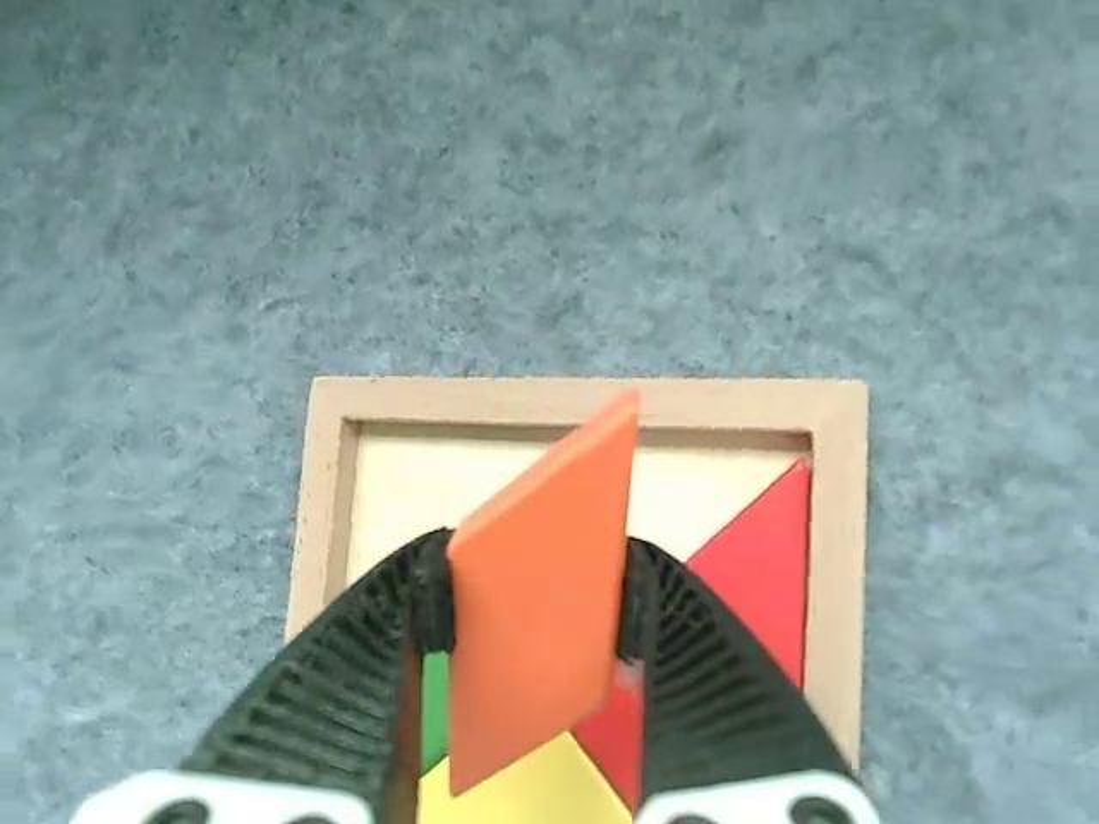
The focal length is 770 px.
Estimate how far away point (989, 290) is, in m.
0.147
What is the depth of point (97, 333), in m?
0.211
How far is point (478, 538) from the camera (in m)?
0.112
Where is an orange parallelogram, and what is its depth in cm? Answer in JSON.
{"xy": [541, 601], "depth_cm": 11.6}
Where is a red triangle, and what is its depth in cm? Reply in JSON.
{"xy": [759, 557], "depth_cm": 14.4}
